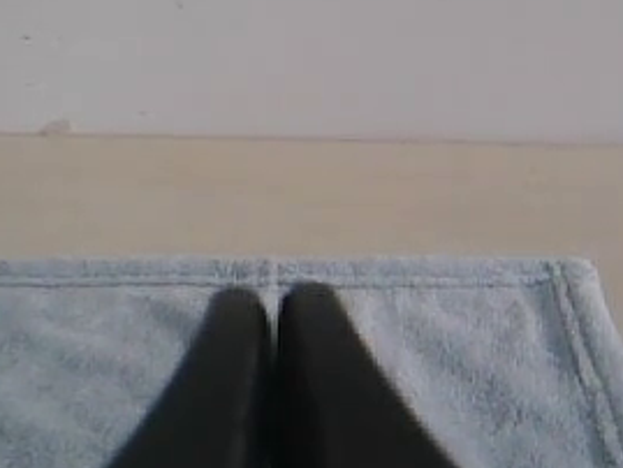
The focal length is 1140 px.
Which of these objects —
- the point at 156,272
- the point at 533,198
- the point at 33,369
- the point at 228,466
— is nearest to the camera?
the point at 228,466

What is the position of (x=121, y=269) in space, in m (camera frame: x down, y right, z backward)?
(0.017, -0.093, -0.568)

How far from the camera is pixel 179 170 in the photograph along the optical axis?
0.672m

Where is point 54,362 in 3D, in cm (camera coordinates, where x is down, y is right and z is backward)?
(5.4, -11.0, -50.2)

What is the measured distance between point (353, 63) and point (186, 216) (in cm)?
14.3

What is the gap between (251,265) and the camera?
0.566 m

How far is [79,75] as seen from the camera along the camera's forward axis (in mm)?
698

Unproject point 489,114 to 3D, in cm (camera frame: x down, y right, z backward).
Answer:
(-7.2, 10.8, -68.9)

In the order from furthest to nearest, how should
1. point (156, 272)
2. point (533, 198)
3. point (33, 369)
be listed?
point (533, 198), point (156, 272), point (33, 369)

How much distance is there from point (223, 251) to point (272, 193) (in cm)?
6.8

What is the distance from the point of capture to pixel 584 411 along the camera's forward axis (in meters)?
0.467

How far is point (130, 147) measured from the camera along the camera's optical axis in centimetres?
69.9

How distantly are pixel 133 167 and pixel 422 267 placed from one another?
0.666 ft

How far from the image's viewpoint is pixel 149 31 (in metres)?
0.678

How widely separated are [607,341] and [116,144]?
1.083 ft

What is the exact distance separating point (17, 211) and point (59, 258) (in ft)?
0.219

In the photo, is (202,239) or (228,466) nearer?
(228,466)

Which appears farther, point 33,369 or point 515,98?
point 515,98

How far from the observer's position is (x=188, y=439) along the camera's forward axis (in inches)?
3.47

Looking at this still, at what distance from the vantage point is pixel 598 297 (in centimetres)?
53.8

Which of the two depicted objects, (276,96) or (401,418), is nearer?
(401,418)

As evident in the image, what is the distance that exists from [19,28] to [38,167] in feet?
0.285

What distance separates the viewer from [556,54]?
0.664m
